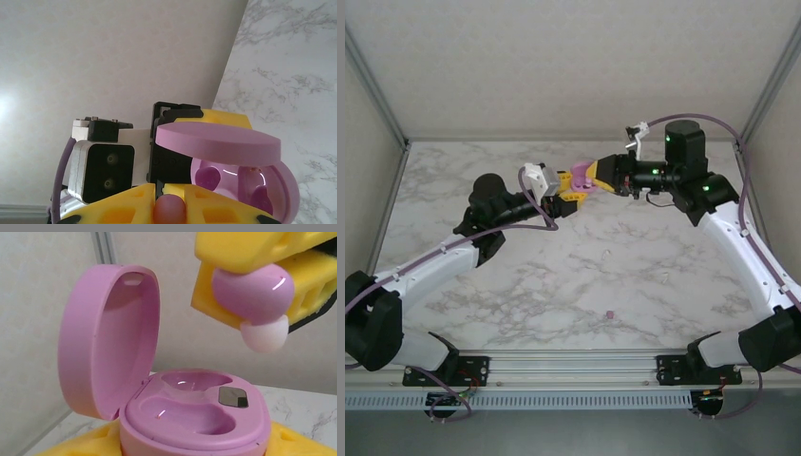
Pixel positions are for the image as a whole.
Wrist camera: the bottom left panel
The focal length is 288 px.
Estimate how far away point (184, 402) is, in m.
0.080
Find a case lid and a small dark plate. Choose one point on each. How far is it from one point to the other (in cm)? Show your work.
Case lid: pixel (109, 341), depth ~ 8.3 cm
Small dark plate: pixel (233, 396), depth ~ 8.4 cm
Offset in the image plane ~ 3.9 cm
Depth offset = 8.4 - 8.3 = 0.1 cm
Total distance = sqrt(offset in the image plane**2 + depth offset**2) = sqrt(3.9**2 + 0.1**2) = 3.9 cm
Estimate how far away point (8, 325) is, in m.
0.519
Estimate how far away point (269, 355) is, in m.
0.716
